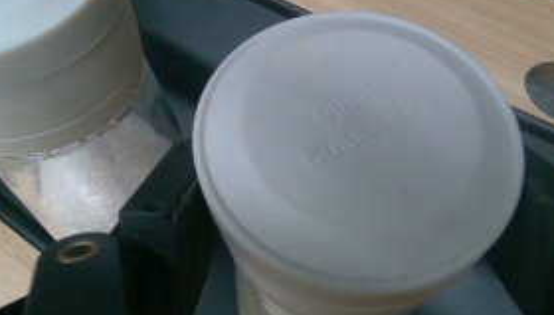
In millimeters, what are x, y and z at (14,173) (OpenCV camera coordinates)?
(-74, 4, 126)

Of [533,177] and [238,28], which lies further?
[238,28]

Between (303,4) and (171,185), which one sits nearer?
(171,185)

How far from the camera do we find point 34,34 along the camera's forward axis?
0.086 meters

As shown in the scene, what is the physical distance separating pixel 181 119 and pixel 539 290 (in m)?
0.203

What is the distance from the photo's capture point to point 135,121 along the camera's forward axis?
128 millimetres

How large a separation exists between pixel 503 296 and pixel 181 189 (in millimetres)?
181

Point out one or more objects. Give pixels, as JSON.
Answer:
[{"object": "jar lid", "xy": [357, 143]}]

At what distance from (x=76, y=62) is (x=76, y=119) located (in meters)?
0.018

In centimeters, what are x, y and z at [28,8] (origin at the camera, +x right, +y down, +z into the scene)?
(-5.0, -3.0, 8.8)

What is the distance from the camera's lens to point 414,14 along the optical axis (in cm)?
29.5

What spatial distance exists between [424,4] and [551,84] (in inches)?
3.98

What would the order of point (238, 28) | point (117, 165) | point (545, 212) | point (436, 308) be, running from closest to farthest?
point (545, 212) < point (117, 165) < point (436, 308) < point (238, 28)

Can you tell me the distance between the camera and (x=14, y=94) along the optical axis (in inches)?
3.67

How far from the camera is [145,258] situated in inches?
2.86

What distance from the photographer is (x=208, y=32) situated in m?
0.275

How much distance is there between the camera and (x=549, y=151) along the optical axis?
9.06 inches

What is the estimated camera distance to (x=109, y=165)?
0.133m
